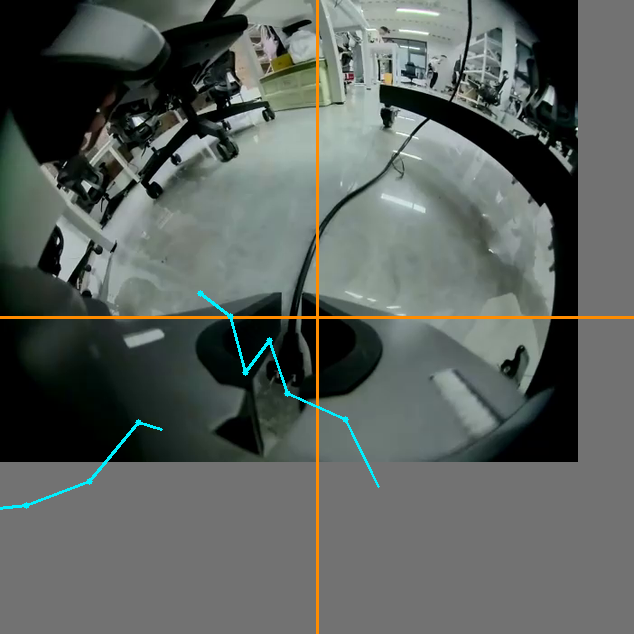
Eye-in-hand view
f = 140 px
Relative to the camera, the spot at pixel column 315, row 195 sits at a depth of 188mm.
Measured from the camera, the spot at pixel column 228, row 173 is 306mm away.
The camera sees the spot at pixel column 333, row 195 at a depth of 180mm.
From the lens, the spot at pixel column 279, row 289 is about 127mm away.
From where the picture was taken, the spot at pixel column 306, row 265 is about 132mm away.
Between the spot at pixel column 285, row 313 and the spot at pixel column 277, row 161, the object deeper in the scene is the spot at pixel column 277, row 161.
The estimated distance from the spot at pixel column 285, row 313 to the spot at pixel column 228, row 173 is 324mm.
